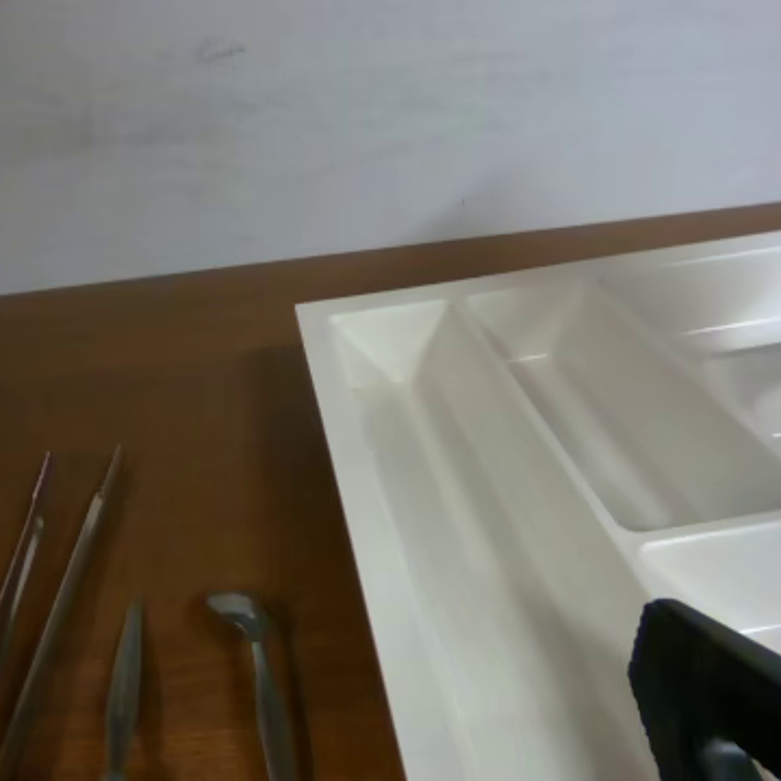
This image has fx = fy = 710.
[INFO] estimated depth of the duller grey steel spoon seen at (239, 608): 30.0 cm.
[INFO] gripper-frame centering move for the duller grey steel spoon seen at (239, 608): Left: 2.8 cm and down: 14.2 cm.
